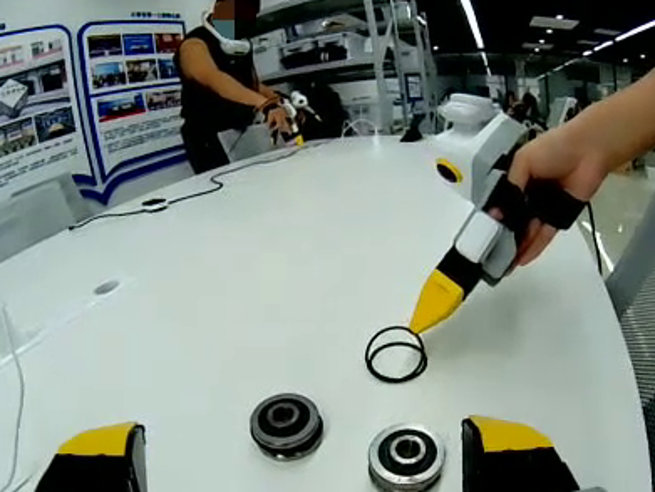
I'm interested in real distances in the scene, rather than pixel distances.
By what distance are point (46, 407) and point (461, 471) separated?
327 millimetres

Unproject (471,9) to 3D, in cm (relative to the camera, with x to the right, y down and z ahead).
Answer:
(242.9, -387.5, 452.1)

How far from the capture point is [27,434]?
0.181 meters

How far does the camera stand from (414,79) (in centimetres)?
337.3

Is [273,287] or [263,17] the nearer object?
[273,287]

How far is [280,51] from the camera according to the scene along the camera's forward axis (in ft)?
7.756

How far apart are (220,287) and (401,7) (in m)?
3.467

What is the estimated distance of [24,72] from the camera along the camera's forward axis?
49.49 inches

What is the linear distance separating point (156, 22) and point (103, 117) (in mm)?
862

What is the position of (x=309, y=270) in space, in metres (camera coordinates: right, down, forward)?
(-0.021, 0.028, 0.413)

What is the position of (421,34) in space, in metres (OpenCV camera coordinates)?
(1.035, -2.253, 3.212)

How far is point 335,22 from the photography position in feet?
11.773

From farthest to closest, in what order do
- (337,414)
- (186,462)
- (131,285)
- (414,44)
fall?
(414,44) → (131,285) → (337,414) → (186,462)

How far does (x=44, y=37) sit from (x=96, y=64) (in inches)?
16.81

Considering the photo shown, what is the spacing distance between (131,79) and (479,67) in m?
5.475

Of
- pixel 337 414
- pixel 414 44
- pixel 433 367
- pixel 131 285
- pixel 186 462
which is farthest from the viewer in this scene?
pixel 414 44

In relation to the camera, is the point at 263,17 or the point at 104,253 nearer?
the point at 104,253

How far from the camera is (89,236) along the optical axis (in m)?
0.703

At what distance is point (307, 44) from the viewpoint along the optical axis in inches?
89.20

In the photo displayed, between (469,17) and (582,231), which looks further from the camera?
(469,17)

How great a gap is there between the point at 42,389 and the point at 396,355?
12.80 inches

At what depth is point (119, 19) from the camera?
67.95 inches

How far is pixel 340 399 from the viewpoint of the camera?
8.93 inches
